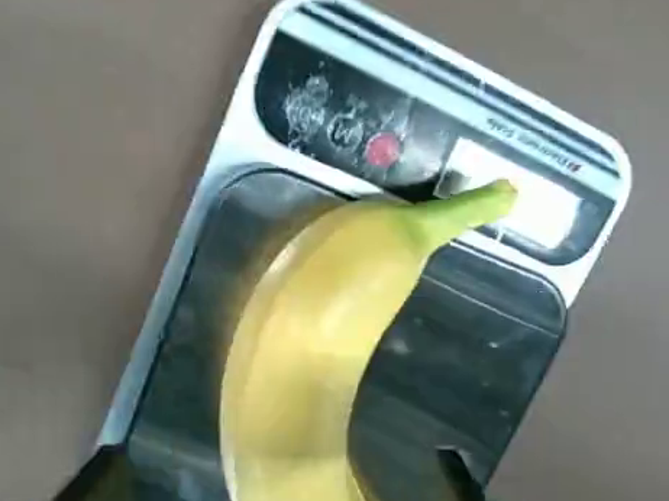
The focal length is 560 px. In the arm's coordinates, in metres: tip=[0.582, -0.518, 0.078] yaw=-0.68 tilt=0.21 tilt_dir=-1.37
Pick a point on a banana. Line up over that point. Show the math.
Banana: pixel (313, 401)
Spot straight below the gripper: (279, 435)
Error right in the image: about 0.011 m
Error up in the image: about 0.010 m
Image right, in the arm's axes = (cos(yaw), sin(yaw)) = (cos(-0.68), sin(-0.68)) = (0.778, -0.629)
Image up, in the arm's axes = (-sin(yaw), cos(yaw)) = (0.629, 0.778)
Move = error right * image right + error up * image up = 0.011 * (0.778, -0.629) + 0.010 * (0.629, 0.778) = (0.015, 0.001) m
Goal = tip + move = (0.582, -0.518) + (0.015, 0.001) = (0.597, -0.517) m
Distance to move = sqrt(0.015^2 + 0.001^2) = 0.015 m
Already lined up (within 0.02 m)? 0.015 < 0.02, so yes
